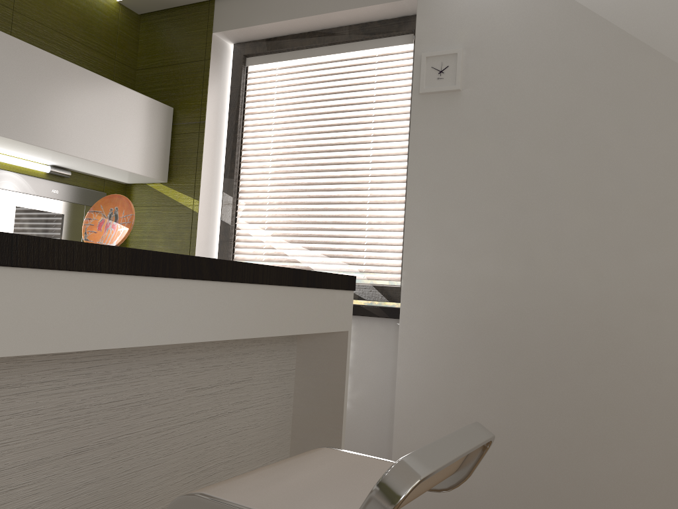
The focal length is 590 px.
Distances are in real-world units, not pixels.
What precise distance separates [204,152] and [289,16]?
863 mm

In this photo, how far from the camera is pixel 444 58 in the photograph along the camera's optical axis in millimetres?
2553

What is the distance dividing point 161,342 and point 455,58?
1872 millimetres

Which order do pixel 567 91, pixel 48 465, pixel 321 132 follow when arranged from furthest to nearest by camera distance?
pixel 321 132
pixel 567 91
pixel 48 465

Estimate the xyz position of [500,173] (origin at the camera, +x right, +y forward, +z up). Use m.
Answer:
(0.67, 2.42, 0.33)

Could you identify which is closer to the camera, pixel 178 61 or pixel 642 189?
pixel 642 189

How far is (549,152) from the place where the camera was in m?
2.34

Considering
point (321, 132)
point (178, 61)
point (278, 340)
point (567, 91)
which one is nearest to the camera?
point (278, 340)

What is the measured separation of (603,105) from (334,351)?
1399 mm

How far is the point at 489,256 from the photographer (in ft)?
7.91

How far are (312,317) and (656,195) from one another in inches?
53.6

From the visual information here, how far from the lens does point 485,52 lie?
8.17ft

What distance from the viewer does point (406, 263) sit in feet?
8.43

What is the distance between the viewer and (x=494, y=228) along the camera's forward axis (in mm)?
2413

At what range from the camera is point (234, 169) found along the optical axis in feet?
11.0

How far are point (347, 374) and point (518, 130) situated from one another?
3.97ft

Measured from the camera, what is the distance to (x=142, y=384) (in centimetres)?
147

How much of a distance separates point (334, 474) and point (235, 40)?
2.89 m

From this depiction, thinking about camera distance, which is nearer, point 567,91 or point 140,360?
point 140,360

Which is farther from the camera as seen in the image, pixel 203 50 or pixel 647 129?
pixel 203 50

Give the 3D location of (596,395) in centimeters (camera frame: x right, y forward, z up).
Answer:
(96, 219, -53)

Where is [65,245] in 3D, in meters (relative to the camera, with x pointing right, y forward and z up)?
(-0.47, 1.01, 0.02)

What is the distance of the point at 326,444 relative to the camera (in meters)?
2.07
